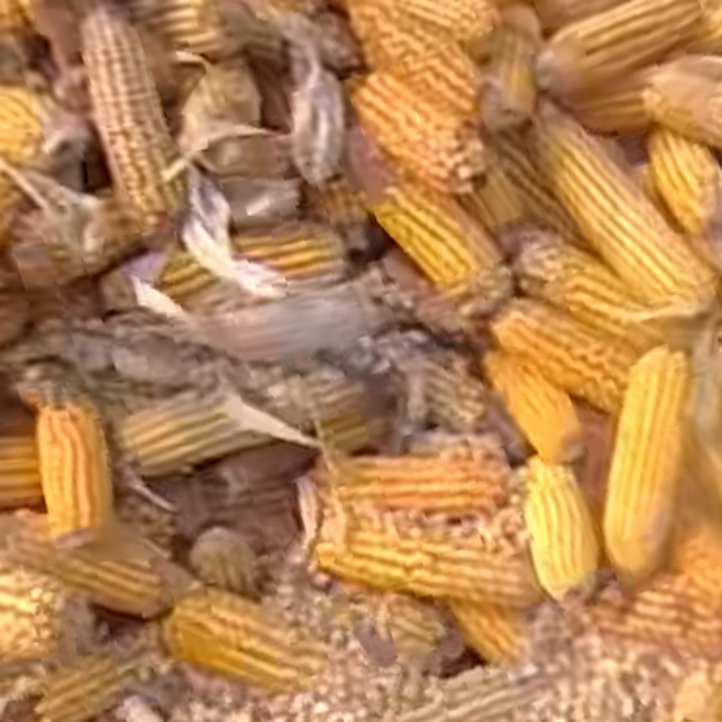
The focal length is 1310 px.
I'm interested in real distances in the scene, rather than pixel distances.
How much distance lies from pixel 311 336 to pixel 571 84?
0.295 meters

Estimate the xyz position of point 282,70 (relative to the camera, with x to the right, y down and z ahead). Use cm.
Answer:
(-5.5, -20.3, 91.3)

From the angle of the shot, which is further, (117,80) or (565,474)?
(565,474)

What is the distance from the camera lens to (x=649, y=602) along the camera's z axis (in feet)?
3.005

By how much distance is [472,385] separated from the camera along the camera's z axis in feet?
3.144

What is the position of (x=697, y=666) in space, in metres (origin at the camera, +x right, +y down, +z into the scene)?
(0.236, 0.214, 0.913)

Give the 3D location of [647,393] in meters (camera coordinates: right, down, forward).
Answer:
(0.208, 0.023, 0.942)

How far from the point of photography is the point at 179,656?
0.900 m

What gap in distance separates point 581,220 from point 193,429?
1.023ft

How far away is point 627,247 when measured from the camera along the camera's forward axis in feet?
3.082

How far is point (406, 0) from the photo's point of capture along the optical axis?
36.82 inches

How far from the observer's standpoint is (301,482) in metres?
0.932

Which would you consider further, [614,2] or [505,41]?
[614,2]

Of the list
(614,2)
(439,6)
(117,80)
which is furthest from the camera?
(614,2)

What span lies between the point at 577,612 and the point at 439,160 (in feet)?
1.070

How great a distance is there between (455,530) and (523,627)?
9.1cm

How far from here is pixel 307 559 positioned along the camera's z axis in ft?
3.023

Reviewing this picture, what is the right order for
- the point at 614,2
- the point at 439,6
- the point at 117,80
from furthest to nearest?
the point at 614,2 → the point at 439,6 → the point at 117,80

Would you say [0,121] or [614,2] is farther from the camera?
[614,2]

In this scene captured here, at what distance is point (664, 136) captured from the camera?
102.9 centimetres

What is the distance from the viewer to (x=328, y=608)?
0.915 m

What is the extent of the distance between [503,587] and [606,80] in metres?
0.394

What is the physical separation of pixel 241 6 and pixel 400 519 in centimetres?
37.0
